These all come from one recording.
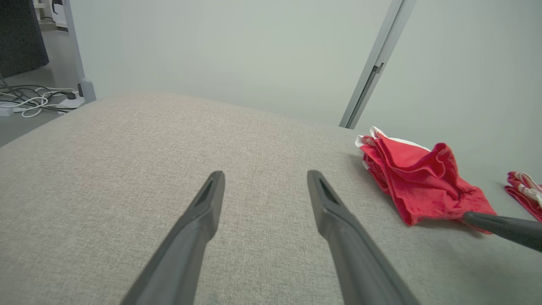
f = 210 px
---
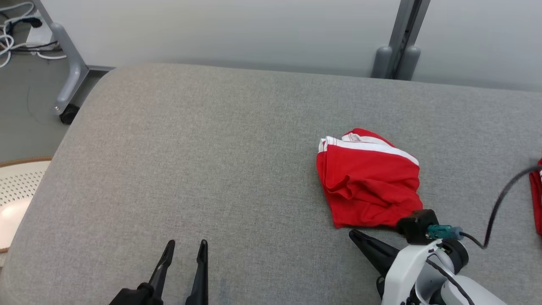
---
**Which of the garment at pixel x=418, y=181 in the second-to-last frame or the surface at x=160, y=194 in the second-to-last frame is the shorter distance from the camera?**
the surface at x=160, y=194 in the second-to-last frame

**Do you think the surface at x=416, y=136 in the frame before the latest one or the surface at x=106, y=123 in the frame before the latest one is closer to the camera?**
the surface at x=106, y=123 in the frame before the latest one

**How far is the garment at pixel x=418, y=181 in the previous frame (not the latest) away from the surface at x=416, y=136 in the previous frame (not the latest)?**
0.723 m

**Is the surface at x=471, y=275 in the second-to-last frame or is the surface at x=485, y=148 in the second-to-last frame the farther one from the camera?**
the surface at x=485, y=148 in the second-to-last frame

